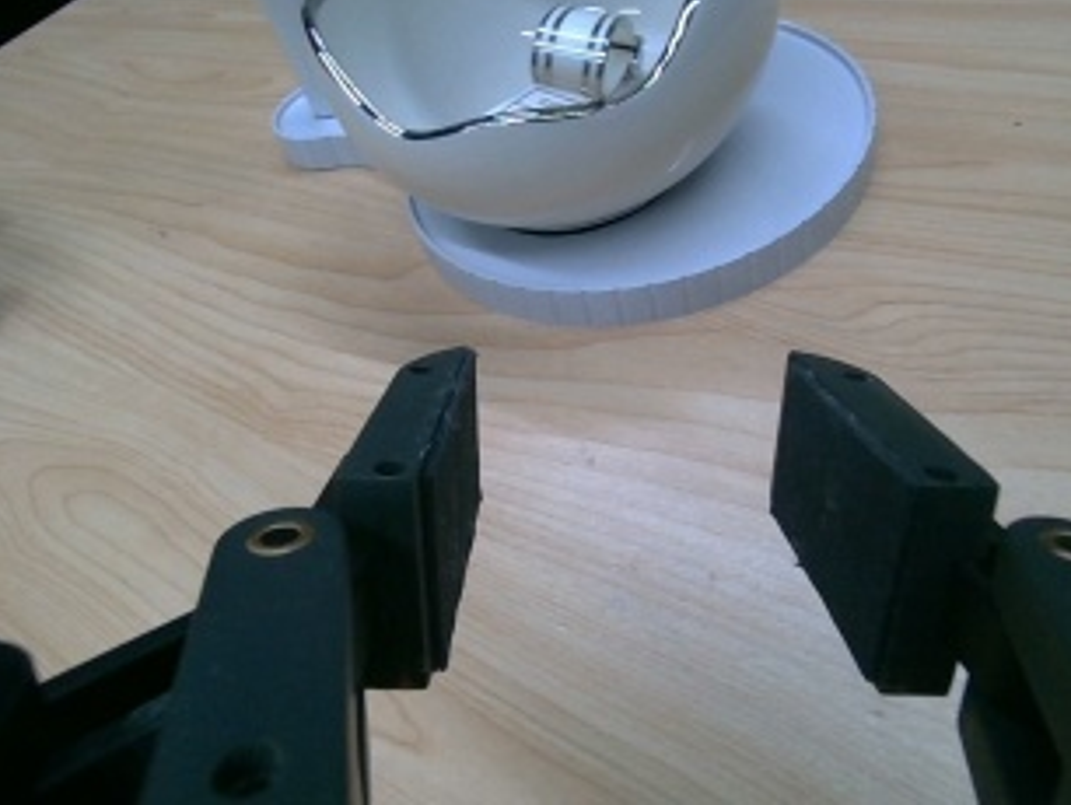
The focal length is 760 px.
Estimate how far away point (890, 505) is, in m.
0.075
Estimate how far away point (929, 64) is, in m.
0.283
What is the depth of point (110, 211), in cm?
35.4
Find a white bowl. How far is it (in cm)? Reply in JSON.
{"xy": [558, 113], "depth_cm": 18.5}
